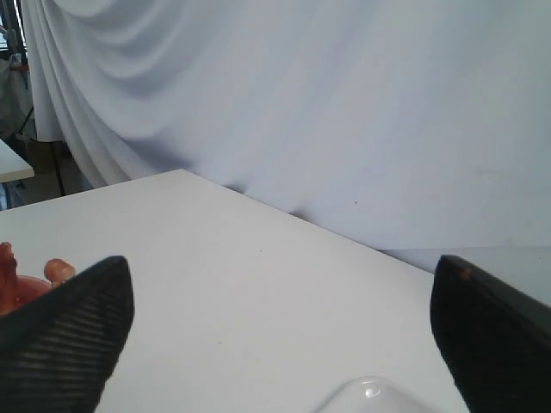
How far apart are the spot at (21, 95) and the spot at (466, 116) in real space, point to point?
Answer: around 385.3cm
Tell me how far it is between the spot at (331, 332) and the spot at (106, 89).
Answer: around 108.9cm
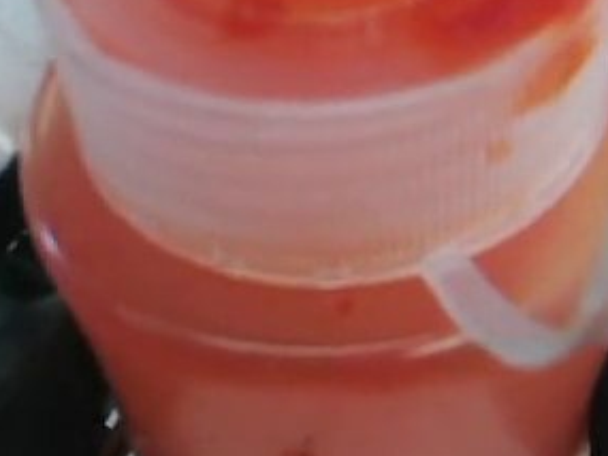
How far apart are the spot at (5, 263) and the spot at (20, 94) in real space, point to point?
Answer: around 3.8cm
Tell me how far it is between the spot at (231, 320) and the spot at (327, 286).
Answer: around 0.8cm
